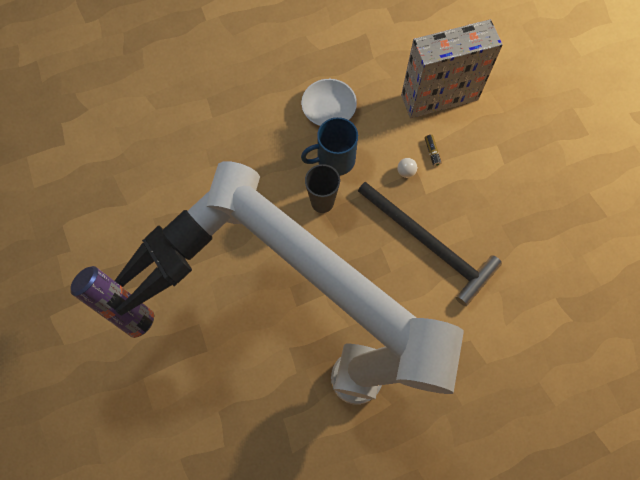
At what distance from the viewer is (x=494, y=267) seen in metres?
1.202

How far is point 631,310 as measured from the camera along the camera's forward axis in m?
1.200

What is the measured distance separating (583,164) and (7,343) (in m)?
1.185

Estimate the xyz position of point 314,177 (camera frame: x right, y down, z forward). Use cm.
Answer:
(-1.1, -12.0, 121.1)

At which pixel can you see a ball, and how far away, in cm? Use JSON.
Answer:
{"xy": [407, 167], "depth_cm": 125.6}

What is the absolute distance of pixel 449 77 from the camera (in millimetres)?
1220

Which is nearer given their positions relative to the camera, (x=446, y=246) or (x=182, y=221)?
(x=182, y=221)

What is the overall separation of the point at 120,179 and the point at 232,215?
0.426 m

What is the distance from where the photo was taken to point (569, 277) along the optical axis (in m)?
1.221

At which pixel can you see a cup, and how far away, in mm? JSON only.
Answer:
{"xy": [322, 185], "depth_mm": 1250}

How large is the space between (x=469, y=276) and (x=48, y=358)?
2.634ft

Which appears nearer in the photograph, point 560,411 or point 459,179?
point 560,411

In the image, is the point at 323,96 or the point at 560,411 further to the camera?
the point at 323,96

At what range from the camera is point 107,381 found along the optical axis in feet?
3.809

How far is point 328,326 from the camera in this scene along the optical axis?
3.911 ft

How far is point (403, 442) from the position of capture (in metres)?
1.124

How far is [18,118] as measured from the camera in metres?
1.338

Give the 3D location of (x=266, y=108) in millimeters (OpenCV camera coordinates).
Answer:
(-114, -279, 1343)

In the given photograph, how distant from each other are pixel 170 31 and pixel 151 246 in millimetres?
626
